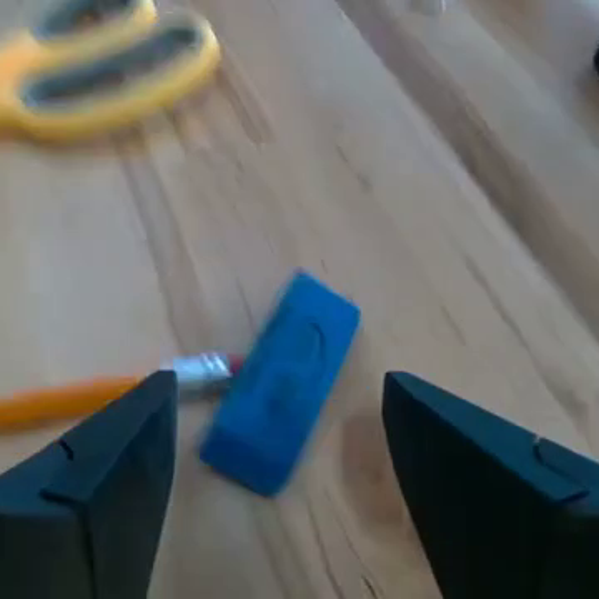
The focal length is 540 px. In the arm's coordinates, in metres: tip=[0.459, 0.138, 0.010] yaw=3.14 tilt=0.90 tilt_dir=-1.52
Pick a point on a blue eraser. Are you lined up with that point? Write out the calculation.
Blue eraser: at (283, 381)
Going straight down, the gripper lands at: (288, 411)
Error right in the picture ≈ -0.001 m
Error up in the picture ≈ 0.007 m
Picture right, in the arm's axes = (cos(yaw), sin(yaw)) = (cos(3.14), sin(3.14)) = (-1.000, 0.002)
Picture up, in the arm's axes = (-sin(yaw), cos(yaw)) = (-0.002, -1.000)
Move = error right · picture right + error up · picture up = -0.001 · (-1.000, 0.002) + 0.007 · (-0.002, -1.000) = (0.001, -0.007) m
New position = tip + move = (0.459, 0.138) + (0.001, -0.007) = (0.460, 0.131) m
Distance to move = √(0.001² + (-0.007)²) = 0.007 m
Lined up (within 0.02 m)? 0.007 < 0.02, so yes
